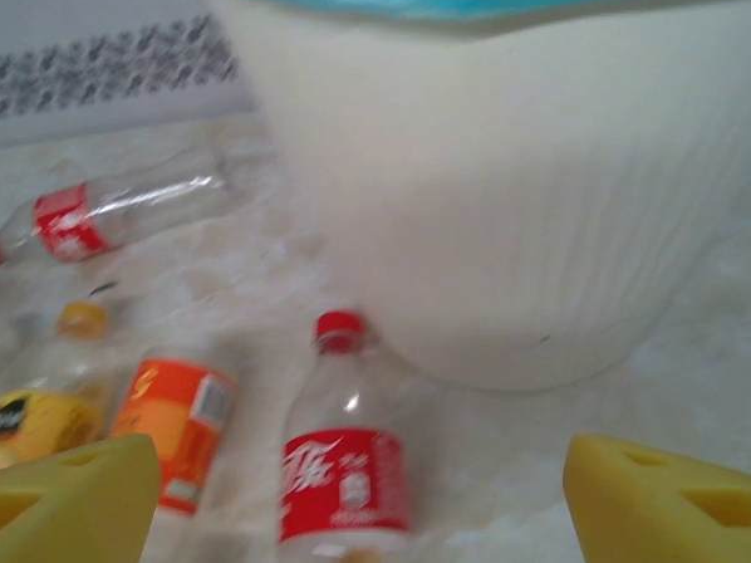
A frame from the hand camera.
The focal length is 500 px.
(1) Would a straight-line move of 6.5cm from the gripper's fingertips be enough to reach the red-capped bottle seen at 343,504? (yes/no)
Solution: no
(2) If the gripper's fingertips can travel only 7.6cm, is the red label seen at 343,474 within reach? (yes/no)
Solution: no
